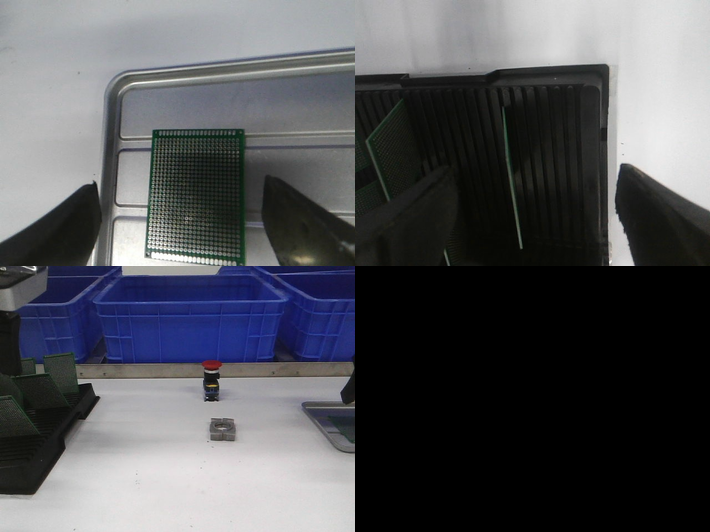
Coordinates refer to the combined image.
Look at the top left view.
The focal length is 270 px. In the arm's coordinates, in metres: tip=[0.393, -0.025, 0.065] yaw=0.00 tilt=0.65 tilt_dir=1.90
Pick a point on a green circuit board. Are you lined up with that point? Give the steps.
Green circuit board: at (195, 194)
Going straight down, the gripper lands at: (205, 199)
Error right in the picture ~ -0.006 m
Error up in the picture ~ 0.003 m
Picture right, in the arm's axes = (cos(yaw), sin(yaw)) = (cos(0.00), sin(0.00)) = (1.000, 0.000)
Picture up, in the arm's axes = (-sin(yaw), cos(yaw)) = (0.000, 1.000)
Move = error right * picture right + error up * picture up = -0.006 * (1.000, 0.000) + 0.003 * (0.000, 1.000) = (-0.006, 0.003) m
New position = tip + move = (0.393, -0.025) + (-0.006, 0.003) = (0.387, -0.022) m
Length of the move = sqrt((-0.006)**2 + 0.003**2) = 0.007 m
Lined up (within 0.02 m)? 0.007 < 0.02, so yes
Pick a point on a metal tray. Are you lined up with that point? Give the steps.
Metal tray: at (111, 167)
Going straight down, the gripper lands at: (205, 199)
Error right in the picture ~ -0.064 m
Error up in the picture ~ 0.023 m
Picture right, in the arm's axes = (cos(yaw), sin(yaw)) = (cos(0.00), sin(0.00)) = (1.000, 0.000)
Picture up, in the arm's axes = (-sin(yaw), cos(yaw)) = (0.000, 1.000)
Move = error right * picture right + error up * picture up = -0.064 * (1.000, 0.000) + 0.023 * (0.000, 1.000) = (-0.064, 0.023) m
New position = tip + move = (0.393, -0.025) + (-0.064, 0.023) = (0.329, -0.002) m
Length of the move = sqrt((-0.064)**2 + 0.023**2) = 0.068 m
Lined up (within 0.02 m)? 0.068 >= 0.02, so no
